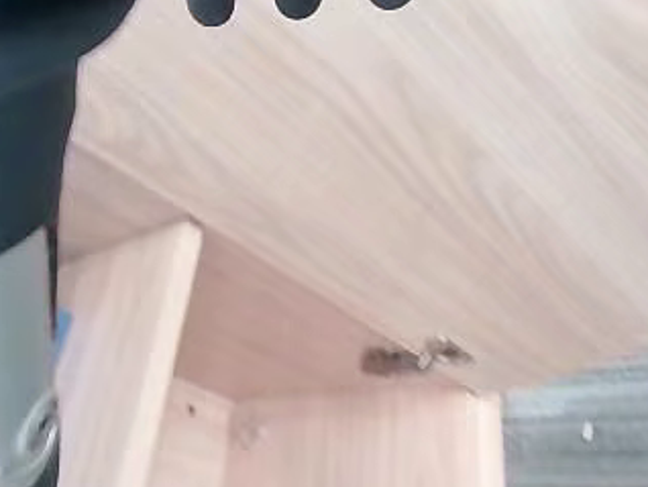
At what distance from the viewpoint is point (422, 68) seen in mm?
368

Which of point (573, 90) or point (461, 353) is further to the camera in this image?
point (461, 353)

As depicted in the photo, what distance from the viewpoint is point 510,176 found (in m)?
0.441

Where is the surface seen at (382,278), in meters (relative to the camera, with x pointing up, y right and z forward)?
(-0.025, 0.041, 0.515)

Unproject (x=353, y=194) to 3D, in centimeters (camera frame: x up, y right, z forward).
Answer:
(3.2, 1.8, 43.7)

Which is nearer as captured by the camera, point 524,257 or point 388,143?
point 388,143

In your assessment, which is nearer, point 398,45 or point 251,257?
point 398,45

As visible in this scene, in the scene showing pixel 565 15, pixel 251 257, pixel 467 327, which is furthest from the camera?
pixel 467 327

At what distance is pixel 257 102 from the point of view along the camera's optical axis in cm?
37.0

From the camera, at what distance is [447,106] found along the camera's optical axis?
39.0cm

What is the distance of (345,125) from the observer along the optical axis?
39.2 centimetres

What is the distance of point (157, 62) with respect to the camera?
0.337 m

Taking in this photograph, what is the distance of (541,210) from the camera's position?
0.471 metres

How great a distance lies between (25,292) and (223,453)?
2.304ft

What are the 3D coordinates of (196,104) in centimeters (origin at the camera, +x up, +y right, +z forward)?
(8.0, -7.2, 36.3)

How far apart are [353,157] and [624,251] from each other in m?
0.222

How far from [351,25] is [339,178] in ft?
0.362

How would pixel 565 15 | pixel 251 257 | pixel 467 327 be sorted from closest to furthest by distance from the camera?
pixel 565 15, pixel 251 257, pixel 467 327

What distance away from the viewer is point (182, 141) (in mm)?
382

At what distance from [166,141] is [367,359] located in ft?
1.088

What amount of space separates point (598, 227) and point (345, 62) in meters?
0.230

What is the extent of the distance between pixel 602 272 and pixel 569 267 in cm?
2.6

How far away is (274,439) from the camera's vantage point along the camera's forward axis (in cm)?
72.0
